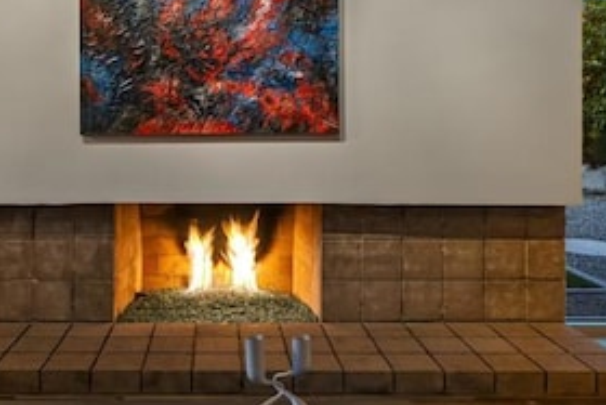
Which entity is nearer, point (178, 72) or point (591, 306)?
point (178, 72)

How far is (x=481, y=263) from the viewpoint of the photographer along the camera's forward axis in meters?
4.10

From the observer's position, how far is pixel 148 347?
3658 mm

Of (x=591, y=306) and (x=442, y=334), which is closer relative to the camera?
(x=442, y=334)

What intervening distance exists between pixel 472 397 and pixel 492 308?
0.73 meters

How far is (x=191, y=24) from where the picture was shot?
3.79 metres

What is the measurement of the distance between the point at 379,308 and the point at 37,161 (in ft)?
5.52

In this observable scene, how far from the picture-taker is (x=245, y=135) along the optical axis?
386cm

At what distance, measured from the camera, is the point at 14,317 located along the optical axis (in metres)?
3.95

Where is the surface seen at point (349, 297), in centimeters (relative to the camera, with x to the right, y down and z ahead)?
(20, 42, 407)

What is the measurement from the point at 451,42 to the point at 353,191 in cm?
79

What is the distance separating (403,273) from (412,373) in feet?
2.29

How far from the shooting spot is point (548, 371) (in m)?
3.53

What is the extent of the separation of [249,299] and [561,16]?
1988 millimetres

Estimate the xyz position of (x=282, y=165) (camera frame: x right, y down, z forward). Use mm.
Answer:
(-96, -167, 3893)

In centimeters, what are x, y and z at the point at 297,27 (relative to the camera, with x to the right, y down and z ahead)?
(-3, -78, 382)

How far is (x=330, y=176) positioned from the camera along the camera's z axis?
3.91 metres

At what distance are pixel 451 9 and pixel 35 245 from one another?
2.15m

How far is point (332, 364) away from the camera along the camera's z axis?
137 inches

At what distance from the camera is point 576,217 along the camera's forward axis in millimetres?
4607

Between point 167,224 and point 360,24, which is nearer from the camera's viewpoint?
point 360,24
